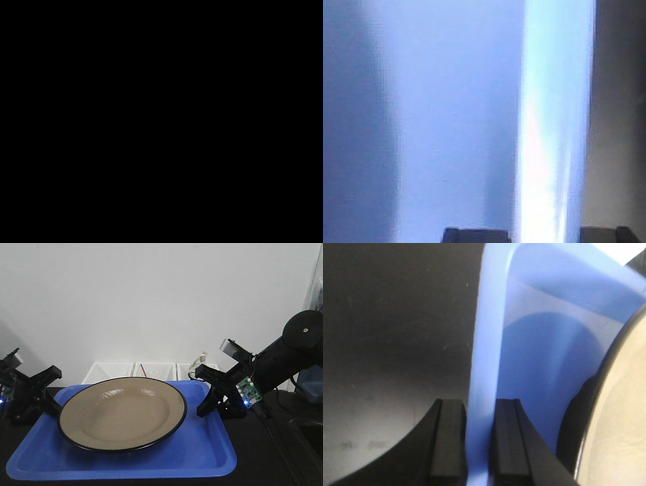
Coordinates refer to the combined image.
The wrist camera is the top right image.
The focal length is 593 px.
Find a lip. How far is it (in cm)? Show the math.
Position in the image: (556, 24)
Opposite edges: (518, 131), (587, 134)
Span in the image = √((587 − 518)² + (134 − 131)²) = 69 px
Physical span ≈ 1.0 cm
Depth = focal length × physical span / span in the image = 593 × 1.0 / 69 = 8.6 cm
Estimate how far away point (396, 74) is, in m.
0.178
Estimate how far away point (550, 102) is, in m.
0.089
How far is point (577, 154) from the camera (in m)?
0.090
